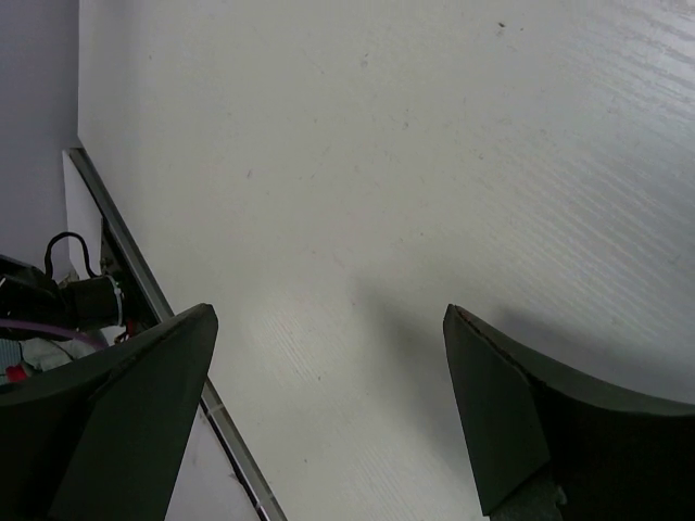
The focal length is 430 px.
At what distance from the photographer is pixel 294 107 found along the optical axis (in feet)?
0.811

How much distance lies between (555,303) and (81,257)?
0.756 metres

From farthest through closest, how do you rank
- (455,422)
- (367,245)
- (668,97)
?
(367,245) → (455,422) → (668,97)

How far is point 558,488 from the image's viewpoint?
7.1 centimetres

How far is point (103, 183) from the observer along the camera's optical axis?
0.579m

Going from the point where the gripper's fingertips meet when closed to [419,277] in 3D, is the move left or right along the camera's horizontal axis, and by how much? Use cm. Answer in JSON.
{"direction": "right", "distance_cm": 4.0}

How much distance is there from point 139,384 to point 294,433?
0.222m

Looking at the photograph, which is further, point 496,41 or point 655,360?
point 496,41

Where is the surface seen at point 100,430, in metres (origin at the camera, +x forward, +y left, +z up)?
(0.080, 0.047, -0.031)

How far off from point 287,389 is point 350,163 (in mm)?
164

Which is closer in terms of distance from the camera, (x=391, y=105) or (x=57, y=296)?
(x=391, y=105)

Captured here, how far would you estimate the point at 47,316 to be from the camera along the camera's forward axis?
45.8cm

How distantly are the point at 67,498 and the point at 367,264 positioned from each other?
0.541 feet

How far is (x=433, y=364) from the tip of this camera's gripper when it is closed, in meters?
0.073

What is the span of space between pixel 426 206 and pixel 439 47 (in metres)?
0.066

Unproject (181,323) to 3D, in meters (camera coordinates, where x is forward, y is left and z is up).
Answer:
(0.119, 0.047, -0.016)

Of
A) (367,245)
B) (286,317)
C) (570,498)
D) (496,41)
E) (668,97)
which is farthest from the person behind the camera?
(286,317)

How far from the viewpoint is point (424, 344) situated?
201mm

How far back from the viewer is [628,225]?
133 millimetres

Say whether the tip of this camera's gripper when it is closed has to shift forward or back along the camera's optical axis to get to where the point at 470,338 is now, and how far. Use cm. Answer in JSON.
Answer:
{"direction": "back", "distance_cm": 3.0}

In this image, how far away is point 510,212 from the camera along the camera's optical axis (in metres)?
0.161

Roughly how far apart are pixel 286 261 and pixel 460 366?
0.543ft

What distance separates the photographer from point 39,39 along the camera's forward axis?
1.848 ft

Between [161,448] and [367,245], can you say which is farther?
[367,245]

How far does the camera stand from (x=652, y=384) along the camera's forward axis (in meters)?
0.134

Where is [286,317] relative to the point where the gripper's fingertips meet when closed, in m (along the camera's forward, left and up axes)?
(0.135, 0.035, -0.017)

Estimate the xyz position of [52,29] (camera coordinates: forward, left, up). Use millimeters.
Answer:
(565, 396, 319)
